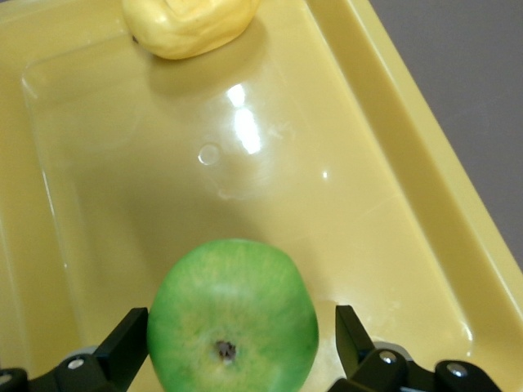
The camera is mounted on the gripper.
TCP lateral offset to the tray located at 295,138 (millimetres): right by 32
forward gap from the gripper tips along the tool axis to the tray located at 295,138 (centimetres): 5.6
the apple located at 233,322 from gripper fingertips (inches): 1.8
